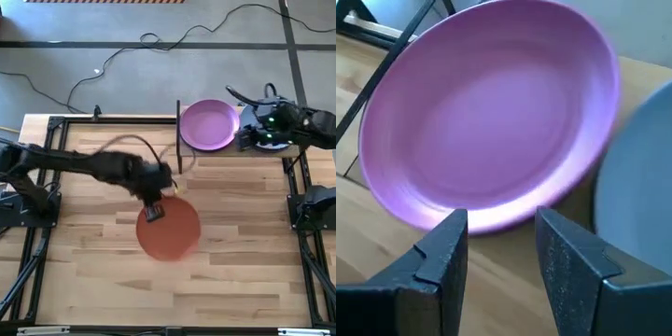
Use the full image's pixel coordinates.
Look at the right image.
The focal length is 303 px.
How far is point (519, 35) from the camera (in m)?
0.24
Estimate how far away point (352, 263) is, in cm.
41.0
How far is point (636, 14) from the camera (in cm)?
141.1
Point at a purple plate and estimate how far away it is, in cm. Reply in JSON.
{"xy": [491, 112], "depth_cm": 23.3}
